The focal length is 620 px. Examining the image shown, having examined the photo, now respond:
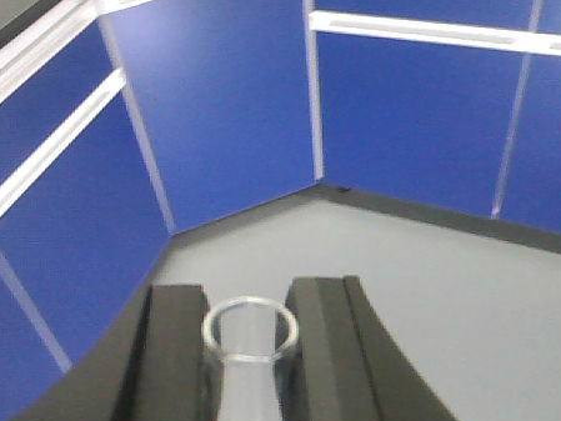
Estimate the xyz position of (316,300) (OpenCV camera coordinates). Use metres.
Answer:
(0.007, 0.016, 0.114)

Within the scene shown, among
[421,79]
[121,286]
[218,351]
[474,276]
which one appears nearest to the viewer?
[218,351]

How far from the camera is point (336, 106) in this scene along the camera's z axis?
130.3 centimetres

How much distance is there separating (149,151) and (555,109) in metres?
0.763

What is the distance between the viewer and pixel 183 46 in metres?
1.096

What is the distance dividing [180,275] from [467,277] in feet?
2.136

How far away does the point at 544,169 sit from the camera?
1.232 meters

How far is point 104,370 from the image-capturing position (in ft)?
0.291

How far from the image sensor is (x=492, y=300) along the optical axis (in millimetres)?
1354

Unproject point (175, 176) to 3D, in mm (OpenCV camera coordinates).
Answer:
(-224, -72, 1304)

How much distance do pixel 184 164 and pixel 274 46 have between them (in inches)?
12.33

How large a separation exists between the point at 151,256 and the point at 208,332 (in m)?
1.283

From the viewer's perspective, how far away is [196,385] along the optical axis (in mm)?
93

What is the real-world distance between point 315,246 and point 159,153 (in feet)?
1.519

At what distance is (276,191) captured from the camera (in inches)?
57.54

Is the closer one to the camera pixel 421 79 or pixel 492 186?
pixel 421 79

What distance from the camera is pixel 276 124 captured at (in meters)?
1.314

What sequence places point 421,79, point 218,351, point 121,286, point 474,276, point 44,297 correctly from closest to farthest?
point 218,351
point 44,297
point 421,79
point 121,286
point 474,276

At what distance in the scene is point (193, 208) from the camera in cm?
138.9

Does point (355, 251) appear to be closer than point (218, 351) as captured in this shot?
No

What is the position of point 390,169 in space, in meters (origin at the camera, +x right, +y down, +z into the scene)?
(0.245, -0.093, 1.384)

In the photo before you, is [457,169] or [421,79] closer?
[421,79]

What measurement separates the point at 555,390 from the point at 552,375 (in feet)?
0.101
